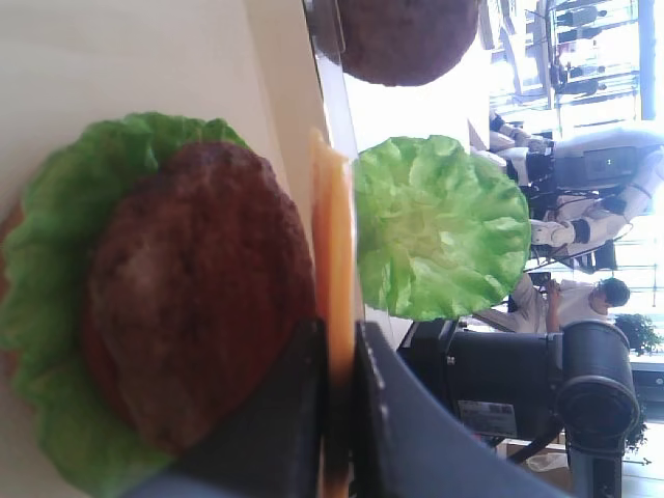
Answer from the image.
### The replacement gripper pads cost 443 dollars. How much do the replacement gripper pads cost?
443 dollars

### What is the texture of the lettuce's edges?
Ruffled and wavy

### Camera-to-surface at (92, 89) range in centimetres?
15.8

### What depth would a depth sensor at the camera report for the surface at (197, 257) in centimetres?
13.1

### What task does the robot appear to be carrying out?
It seems to be assembling a burger.

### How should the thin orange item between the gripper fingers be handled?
Grip it gently to avoid squashing it

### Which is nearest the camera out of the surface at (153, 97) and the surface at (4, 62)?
surface at (4, 62)

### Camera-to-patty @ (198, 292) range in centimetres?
13.1

